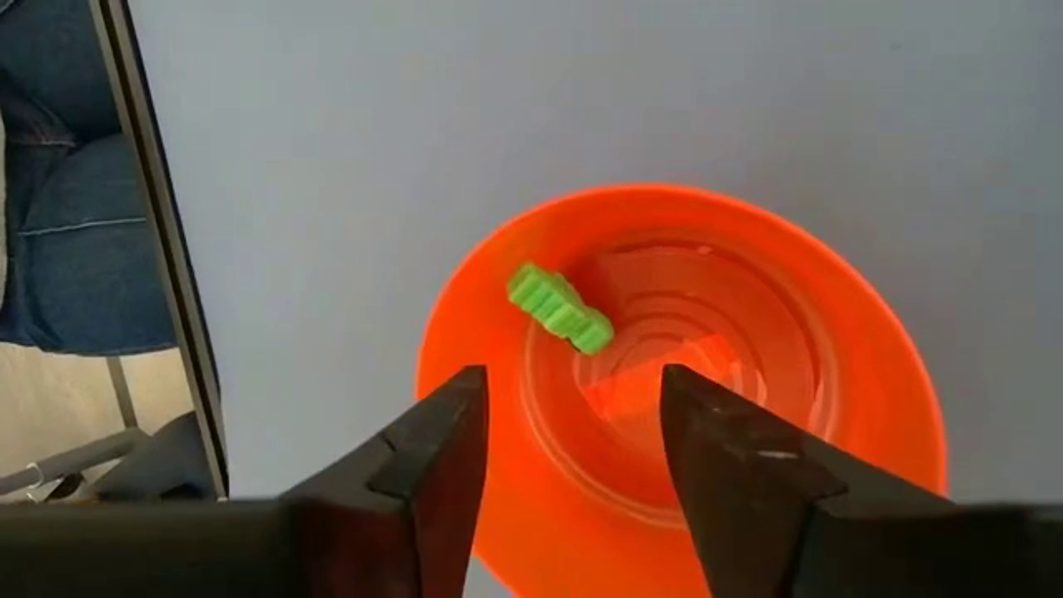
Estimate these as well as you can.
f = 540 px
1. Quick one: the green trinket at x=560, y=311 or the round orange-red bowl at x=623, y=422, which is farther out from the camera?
round orange-red bowl
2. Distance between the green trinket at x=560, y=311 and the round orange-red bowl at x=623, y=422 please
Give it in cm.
4.9
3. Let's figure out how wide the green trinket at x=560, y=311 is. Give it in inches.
0.6
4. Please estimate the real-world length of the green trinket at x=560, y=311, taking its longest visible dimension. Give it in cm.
3.4
